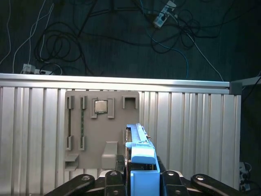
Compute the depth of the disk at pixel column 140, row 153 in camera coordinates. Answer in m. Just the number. 0.119
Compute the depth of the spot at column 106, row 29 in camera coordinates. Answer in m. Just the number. 1.296
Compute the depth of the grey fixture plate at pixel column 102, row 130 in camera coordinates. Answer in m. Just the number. 0.453
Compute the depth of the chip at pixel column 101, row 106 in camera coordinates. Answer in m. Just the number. 0.446
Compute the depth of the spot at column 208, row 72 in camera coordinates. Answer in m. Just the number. 1.338
